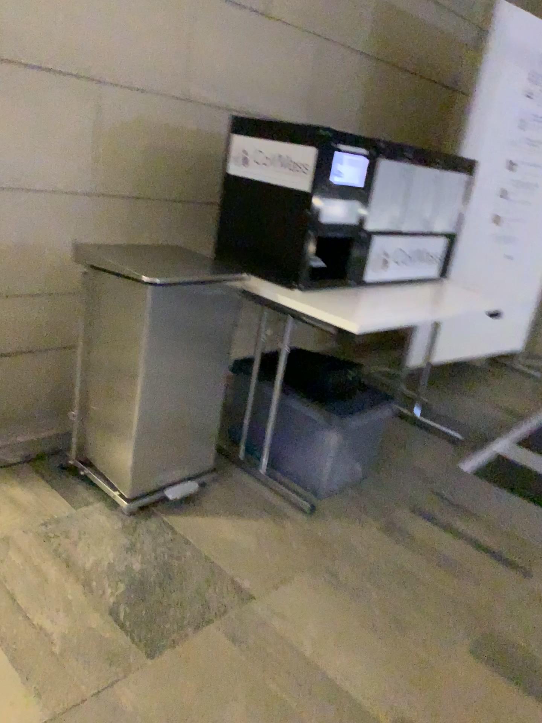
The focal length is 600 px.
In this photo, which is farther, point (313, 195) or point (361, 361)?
point (361, 361)

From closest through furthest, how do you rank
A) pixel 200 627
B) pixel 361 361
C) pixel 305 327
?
pixel 200 627
pixel 305 327
pixel 361 361

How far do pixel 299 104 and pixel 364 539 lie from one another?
6.43 ft

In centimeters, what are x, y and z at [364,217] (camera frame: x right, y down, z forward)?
(32, -46, 203)

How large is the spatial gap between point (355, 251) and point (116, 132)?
1.00 meters

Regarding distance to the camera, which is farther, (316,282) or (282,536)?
(316,282)

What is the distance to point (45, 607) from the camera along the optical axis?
147 centimetres

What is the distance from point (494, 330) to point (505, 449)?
972 mm

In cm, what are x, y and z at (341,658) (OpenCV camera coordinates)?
(18, 75, 148)

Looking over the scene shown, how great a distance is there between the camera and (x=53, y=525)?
1771 millimetres

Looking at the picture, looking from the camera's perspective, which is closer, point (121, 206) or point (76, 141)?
point (76, 141)

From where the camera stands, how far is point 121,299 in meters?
1.75

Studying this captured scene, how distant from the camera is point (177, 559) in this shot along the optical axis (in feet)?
5.67

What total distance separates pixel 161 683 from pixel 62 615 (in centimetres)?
31

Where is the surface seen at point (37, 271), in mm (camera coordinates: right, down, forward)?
(-854, -302, 2186)

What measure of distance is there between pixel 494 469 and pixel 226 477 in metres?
1.20

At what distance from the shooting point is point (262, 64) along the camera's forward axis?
258cm

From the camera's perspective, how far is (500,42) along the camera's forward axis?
3.05 m

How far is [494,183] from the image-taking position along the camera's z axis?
3043mm

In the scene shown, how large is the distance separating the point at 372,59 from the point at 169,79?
4.07 ft

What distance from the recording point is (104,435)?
1959mm

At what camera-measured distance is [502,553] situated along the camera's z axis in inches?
79.6

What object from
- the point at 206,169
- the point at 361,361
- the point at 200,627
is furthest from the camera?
the point at 361,361
